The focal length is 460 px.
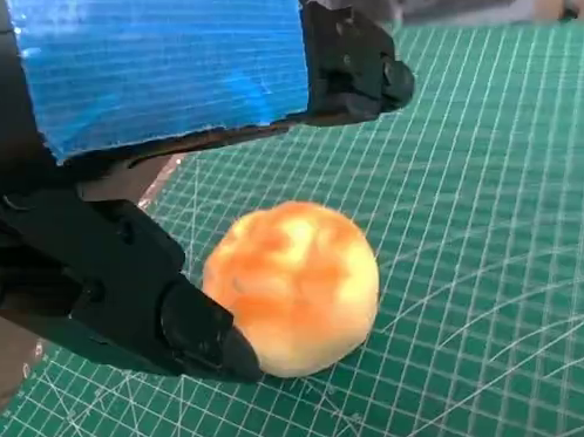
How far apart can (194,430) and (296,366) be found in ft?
0.20

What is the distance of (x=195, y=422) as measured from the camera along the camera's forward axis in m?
0.20

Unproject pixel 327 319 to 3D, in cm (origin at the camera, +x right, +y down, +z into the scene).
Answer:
(1.4, 3.8, 17.4)

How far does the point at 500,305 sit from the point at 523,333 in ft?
0.05

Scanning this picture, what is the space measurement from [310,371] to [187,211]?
5.43 inches

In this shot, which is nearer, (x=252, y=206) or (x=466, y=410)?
(x=466, y=410)

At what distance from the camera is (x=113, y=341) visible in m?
0.08

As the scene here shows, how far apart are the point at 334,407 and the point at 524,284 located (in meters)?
0.10

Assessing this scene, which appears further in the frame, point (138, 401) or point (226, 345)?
point (138, 401)

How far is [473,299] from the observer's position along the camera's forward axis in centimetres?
19.9

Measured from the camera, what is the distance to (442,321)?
19.8 centimetres

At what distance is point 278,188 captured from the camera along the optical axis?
10.74 inches

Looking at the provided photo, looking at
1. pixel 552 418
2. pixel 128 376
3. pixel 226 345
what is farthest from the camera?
pixel 128 376

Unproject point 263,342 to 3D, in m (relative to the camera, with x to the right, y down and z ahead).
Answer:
(-0.011, 0.047, 0.176)

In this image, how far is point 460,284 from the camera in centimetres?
20.5

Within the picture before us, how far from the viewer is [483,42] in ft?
0.97

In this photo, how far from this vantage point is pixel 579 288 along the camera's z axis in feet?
0.62

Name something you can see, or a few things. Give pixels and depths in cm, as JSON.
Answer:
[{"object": "round golden bun", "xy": [296, 284], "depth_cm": 17.7}]
